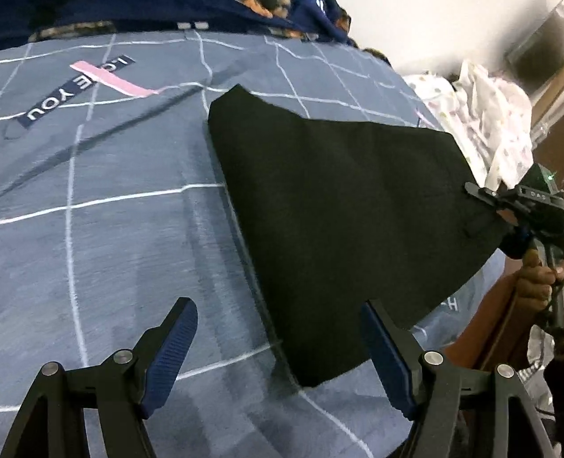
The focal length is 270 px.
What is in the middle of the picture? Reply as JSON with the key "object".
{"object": "black cloth"}
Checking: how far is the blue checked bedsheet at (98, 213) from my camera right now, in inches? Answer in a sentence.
The blue checked bedsheet at (98, 213) has a depth from the camera of 6.2 inches.
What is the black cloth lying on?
a blue sheet with white lines
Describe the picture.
A piece of black cloth lies on a blue sheet with white lines, with dark gripper fingers at the bottom and another gripper at the right holding the cloth's edge.
